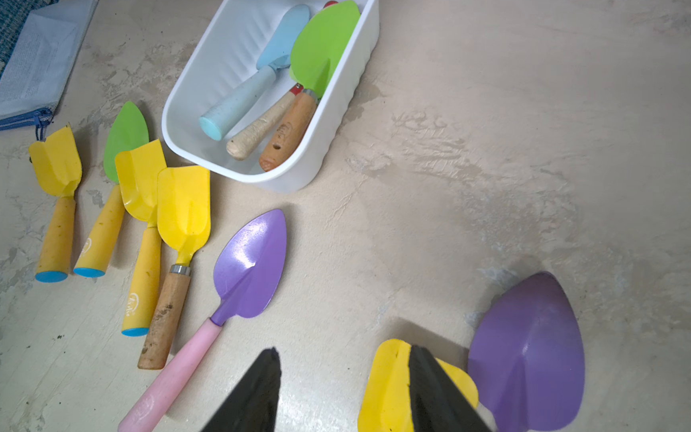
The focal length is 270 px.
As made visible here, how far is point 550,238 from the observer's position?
0.22m

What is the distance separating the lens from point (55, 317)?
31.3 cm

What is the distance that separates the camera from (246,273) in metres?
0.27

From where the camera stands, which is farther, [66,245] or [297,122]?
[66,245]

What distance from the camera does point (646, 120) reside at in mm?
231

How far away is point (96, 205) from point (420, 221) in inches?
15.90

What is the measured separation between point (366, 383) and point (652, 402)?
19.4 cm

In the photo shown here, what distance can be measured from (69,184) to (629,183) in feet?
2.01

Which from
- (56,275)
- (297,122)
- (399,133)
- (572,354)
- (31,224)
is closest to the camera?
(572,354)

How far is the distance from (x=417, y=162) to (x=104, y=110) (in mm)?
451

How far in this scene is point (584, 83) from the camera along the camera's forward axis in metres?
0.25

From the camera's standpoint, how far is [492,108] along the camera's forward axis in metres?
0.26

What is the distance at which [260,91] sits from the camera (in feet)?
1.02

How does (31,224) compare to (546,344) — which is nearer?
(546,344)

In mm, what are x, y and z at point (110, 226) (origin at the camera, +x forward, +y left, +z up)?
(300, 265, -11)

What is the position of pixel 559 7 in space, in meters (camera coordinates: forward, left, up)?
(0.278, -0.221, 0.200)

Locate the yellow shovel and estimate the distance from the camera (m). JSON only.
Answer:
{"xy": [381, 393], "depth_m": 0.212}

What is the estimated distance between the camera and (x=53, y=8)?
0.48 meters
